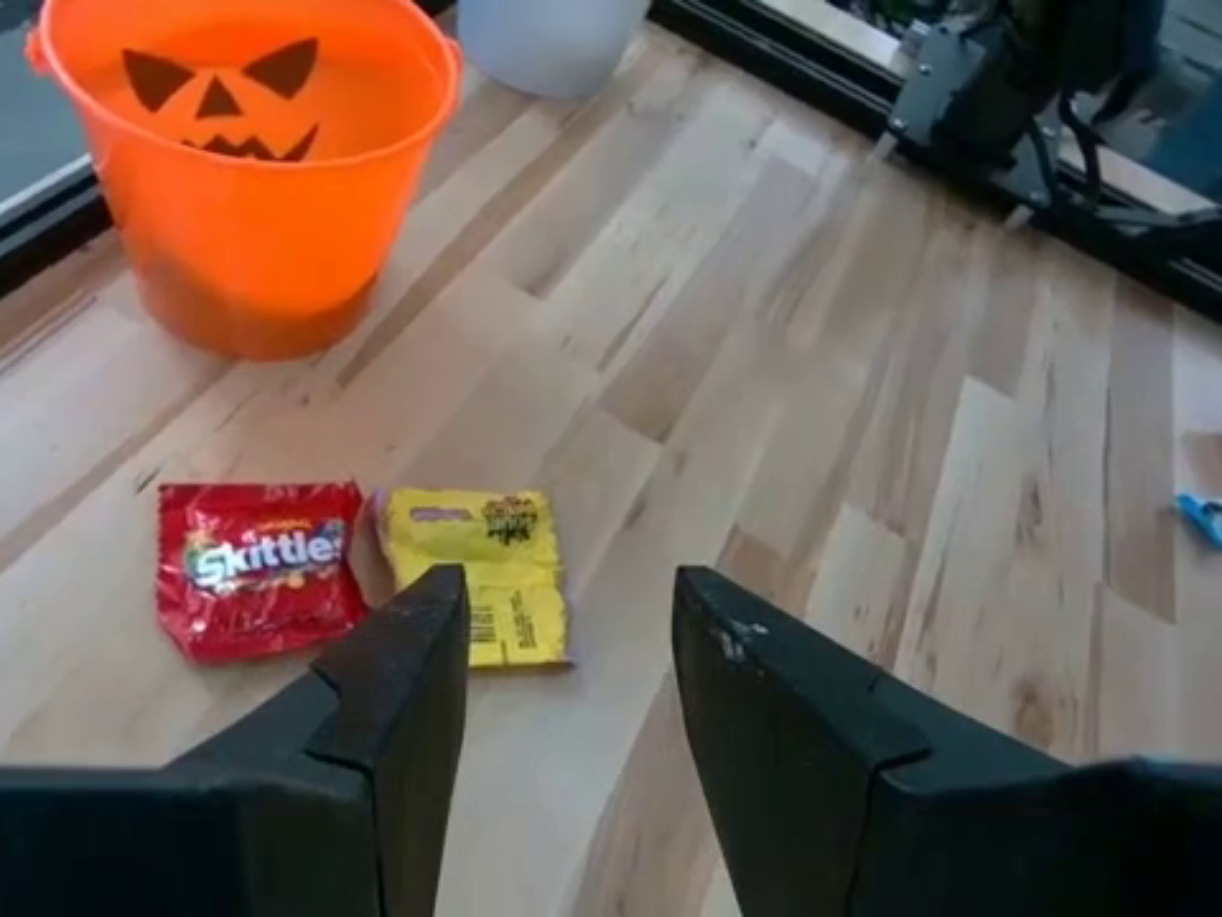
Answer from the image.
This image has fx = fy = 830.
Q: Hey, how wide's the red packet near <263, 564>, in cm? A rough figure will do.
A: 7
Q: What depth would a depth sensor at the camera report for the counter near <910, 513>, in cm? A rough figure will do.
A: 41
